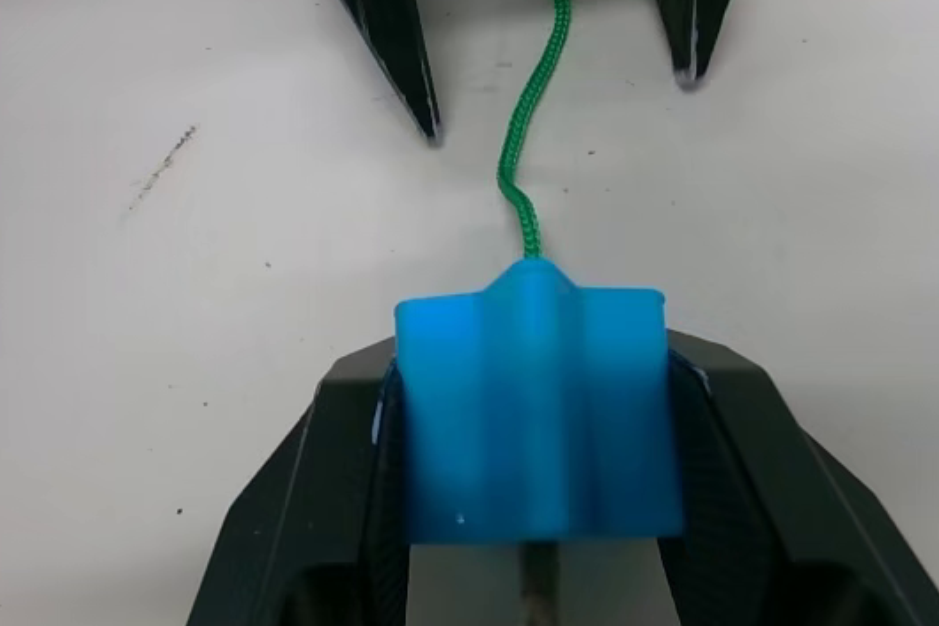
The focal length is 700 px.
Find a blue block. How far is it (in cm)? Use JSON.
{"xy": [535, 373], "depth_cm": 7.4}
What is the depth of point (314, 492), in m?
0.064
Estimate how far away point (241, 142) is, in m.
0.119
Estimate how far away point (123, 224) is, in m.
0.115
